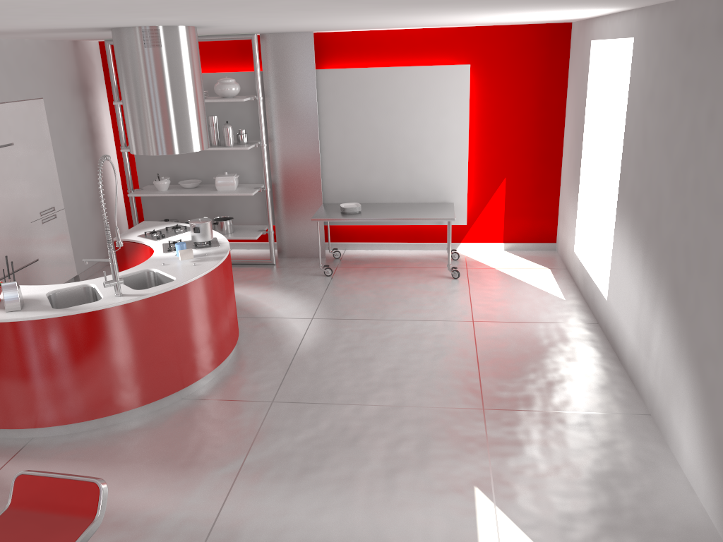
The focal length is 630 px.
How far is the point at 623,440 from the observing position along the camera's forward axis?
3.95m

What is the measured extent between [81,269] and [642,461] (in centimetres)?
609

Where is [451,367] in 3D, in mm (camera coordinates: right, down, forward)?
(708, 758, 4927)

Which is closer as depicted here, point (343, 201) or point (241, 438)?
point (241, 438)

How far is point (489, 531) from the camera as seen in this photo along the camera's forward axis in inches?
128

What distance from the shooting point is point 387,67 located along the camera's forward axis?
6963 mm

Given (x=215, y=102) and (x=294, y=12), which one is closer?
(x=294, y=12)

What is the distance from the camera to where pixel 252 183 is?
754 cm

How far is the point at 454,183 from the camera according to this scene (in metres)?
7.25

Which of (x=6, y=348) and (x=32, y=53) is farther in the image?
(x=32, y=53)

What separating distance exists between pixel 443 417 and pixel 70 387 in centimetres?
247

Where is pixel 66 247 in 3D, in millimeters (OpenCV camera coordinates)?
(-3246, -260, 6895)

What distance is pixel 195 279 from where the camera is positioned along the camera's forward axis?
4.50 metres

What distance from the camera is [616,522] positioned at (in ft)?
10.7

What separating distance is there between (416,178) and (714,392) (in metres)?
4.55

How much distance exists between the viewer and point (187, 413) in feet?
14.5

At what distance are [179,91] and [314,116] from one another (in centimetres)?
246

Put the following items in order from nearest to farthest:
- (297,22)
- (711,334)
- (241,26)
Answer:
(711,334) < (297,22) < (241,26)

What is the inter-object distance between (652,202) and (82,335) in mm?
3852

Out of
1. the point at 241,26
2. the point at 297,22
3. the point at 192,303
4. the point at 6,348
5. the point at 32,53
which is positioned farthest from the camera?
the point at 32,53

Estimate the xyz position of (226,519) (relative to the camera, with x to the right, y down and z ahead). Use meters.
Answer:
(-0.73, 1.34, 3.39)

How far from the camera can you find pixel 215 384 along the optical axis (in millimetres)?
4800

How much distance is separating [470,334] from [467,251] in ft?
7.96
